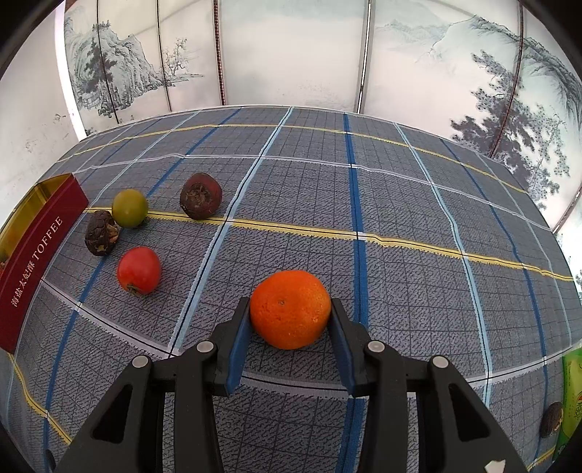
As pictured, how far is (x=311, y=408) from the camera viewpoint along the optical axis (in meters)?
0.090

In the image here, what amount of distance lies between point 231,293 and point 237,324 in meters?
0.044

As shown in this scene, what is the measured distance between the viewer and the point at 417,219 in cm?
17.9

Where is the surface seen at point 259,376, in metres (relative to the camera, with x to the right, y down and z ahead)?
(-0.015, 0.068, 0.102)

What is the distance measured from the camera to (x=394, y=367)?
6.2 centimetres

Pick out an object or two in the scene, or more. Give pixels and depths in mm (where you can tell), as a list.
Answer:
- painted screen (291, 55): 521 mm
- green fruit (129, 207): 150 mm
- orange (290, 308): 98 mm
- checked tablecloth (400, 204): 191 mm
- red tomato (138, 270): 114 mm
- green packet (572, 393)

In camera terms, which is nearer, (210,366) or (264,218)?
(210,366)

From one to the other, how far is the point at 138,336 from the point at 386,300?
160 millimetres

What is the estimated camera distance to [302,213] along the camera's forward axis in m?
0.179

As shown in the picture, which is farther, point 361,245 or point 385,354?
point 361,245

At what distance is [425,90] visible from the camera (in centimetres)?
46.4

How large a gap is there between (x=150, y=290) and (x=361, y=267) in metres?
0.140

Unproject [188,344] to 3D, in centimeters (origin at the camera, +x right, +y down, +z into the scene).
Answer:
(-5.8, 5.6, 11.1)

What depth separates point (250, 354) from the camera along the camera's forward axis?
0.110 m

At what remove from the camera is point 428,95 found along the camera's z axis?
47.0cm

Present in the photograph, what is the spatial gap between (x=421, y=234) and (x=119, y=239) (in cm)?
26.8

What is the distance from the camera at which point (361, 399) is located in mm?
92

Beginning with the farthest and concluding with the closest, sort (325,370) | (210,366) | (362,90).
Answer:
(362,90)
(325,370)
(210,366)
